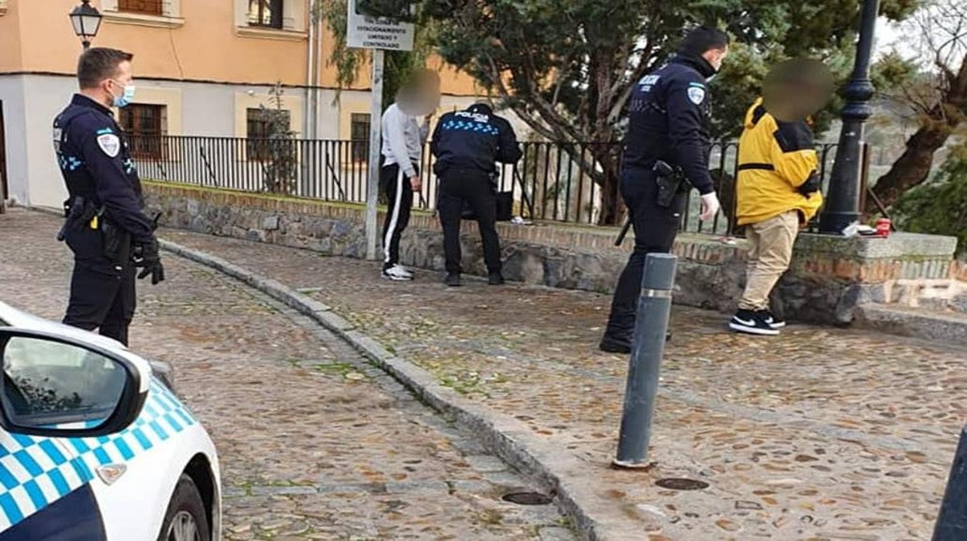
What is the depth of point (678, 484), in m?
3.910
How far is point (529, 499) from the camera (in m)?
4.082
